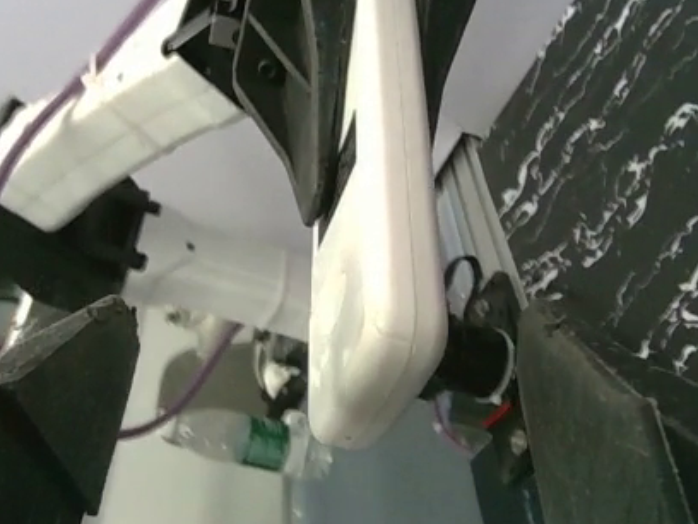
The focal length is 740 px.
Question: I need to know which is nearer the camera, pixel (365,245) or pixel (479,17).
A. pixel (479,17) B. pixel (365,245)
Answer: B. pixel (365,245)

Question: Quick check: how far is pixel (38,161) from pixel (479,17)?
A. 50.7 centimeters B. 103.5 centimeters C. 24.9 centimeters D. 211.1 centimeters
Answer: A. 50.7 centimeters

Question: For pixel (695,108) and pixel (485,139), which is farther from the camera?
A. pixel (695,108) B. pixel (485,139)
Answer: B. pixel (485,139)

Question: I'm wondering how far pixel (695,108) is from pixel (553,499).
A. 48.8 centimeters B. 105.6 centimeters
Answer: A. 48.8 centimeters

Question: As seen in the photo, which lies farther from the camera: pixel (553,499) or pixel (38,161)?
A. pixel (38,161) B. pixel (553,499)
Answer: A. pixel (38,161)

Question: Can you tell how far pixel (372,319) is from the camera?
A. 6.2 centimeters B. 13.6 centimeters
Answer: B. 13.6 centimeters

